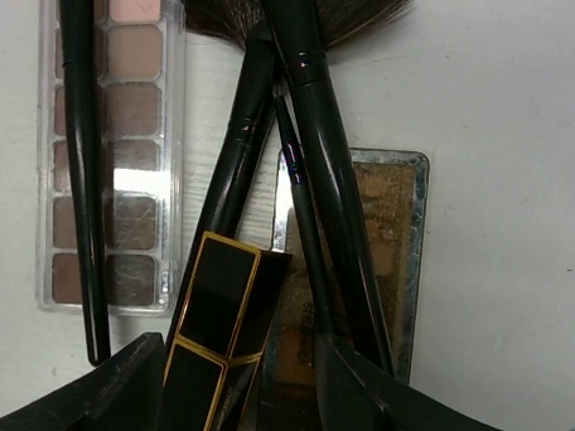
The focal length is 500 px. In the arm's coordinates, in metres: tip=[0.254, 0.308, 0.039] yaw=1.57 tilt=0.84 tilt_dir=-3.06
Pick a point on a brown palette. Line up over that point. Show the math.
Brown palette: at (399, 228)
Going straight down, the gripper lands at: (241, 341)
Offset right in the picture ≈ 0.053 m
Offset up in the picture ≈ 0.037 m
Picture right, in the arm's axes = (cos(yaw), sin(yaw)) = (cos(1.57), sin(1.57)) = (0.001, 1.000)
Picture up, in the arm's axes = (-sin(yaw), cos(yaw)) = (-1.000, 0.001)
Move = offset right * picture right + offset up * picture up = 0.053 * (0.001, 1.000) + 0.037 * (-1.000, 0.001) = (-0.037, 0.053) m
New position = tip + move = (0.254, 0.308) + (-0.037, 0.053) = (0.217, 0.361) m
Length of the move = sqrt((-0.037)^2 + 0.053^2) = 0.065 m
Already lined up (within 0.02 m)? 0.065 >= 0.02, so no
